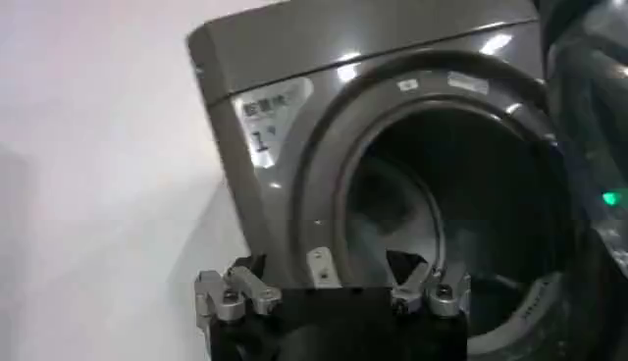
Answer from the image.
Which lies at a shorter distance from the camera: the point at (372, 110) or the point at (84, 318)?

the point at (372, 110)

Roughly how far is the point at (372, 110) from the point at (98, 338) in the actual scene? No need to be exact. Say it as you would aloud.

one thousand seventy-six millimetres

Distance, the point at (356, 87) to the point at (358, 102)? No need to be exact. Say it as you would aloud.

twenty-four millimetres

camera to the point at (98, 338) distance pls
No need to be exact. Say it as you would aloud.

nine hundred ninety millimetres

